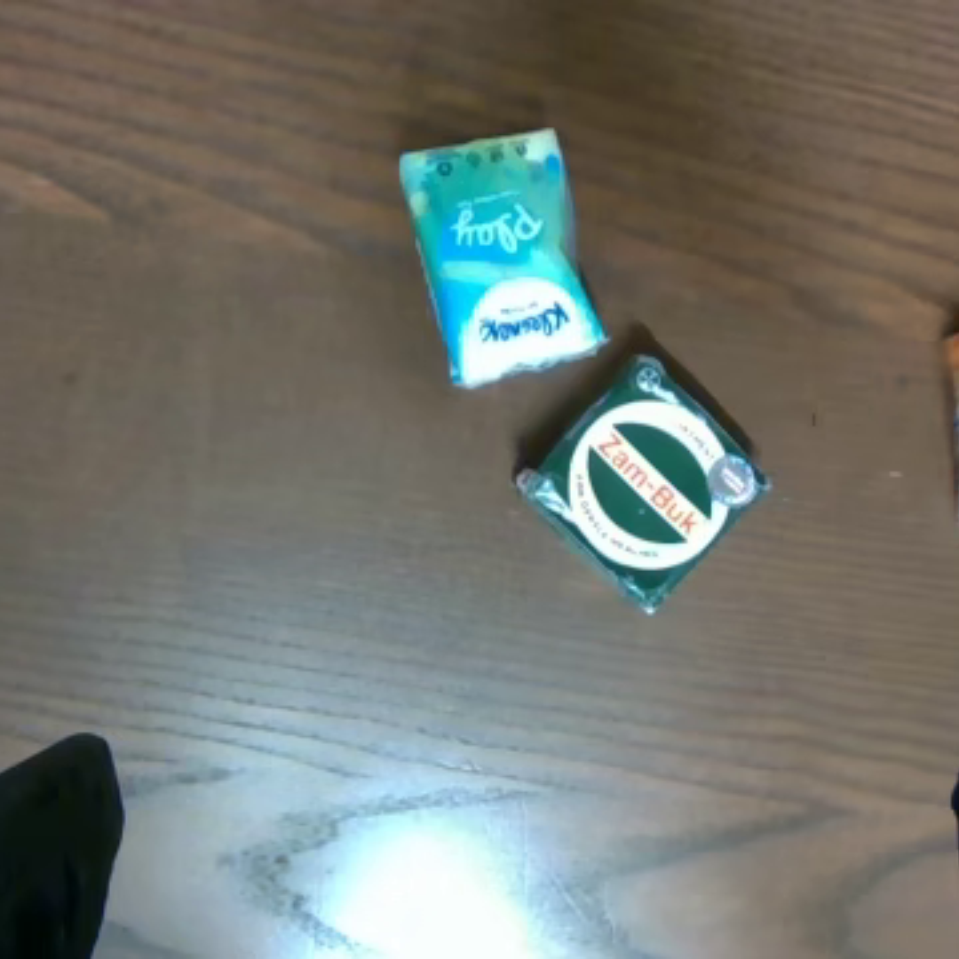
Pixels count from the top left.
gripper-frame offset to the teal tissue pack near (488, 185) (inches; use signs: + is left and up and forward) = 0.6, 1.4, 8.5
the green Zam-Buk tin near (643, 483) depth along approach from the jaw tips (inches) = 7.5
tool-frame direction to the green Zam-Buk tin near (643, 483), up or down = down
